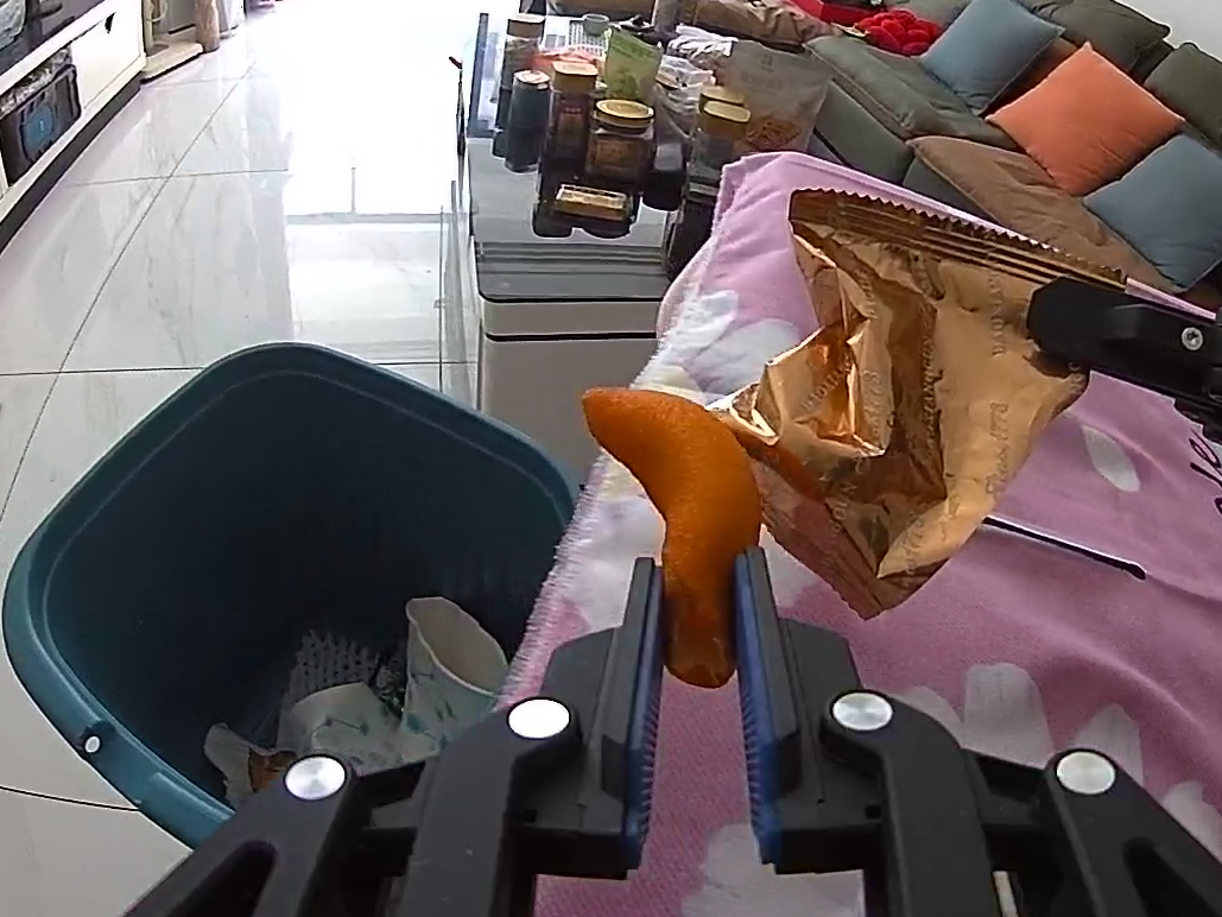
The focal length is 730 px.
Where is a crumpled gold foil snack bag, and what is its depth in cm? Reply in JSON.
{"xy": [901, 417], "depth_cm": 16.4}
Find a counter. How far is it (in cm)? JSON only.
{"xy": [1103, 690], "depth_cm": 21.9}
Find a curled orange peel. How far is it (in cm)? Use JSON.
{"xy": [688, 500], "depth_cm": 12.1}
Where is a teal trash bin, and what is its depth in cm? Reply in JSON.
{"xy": [130, 571], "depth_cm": 28.3}
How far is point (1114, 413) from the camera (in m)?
0.359
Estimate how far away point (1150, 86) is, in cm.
201.4
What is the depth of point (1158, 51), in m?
2.081
